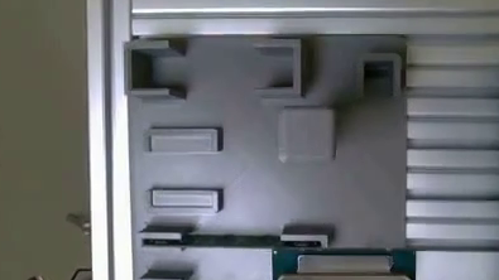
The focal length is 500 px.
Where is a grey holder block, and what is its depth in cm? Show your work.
Pixel: (286, 49)
Endpoints: (277, 39), (281, 98)
Size in pixels = sqrt((281 - 277)^2 + (98 - 39)^2) = 59 px
Physical size ≈ 4.0 cm
Depth = focal length * physical size / size in pixels = 500 * 4.0 / 59 = 33.9 cm
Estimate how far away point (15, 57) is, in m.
1.201
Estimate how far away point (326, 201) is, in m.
0.380
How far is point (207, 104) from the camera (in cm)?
38.0
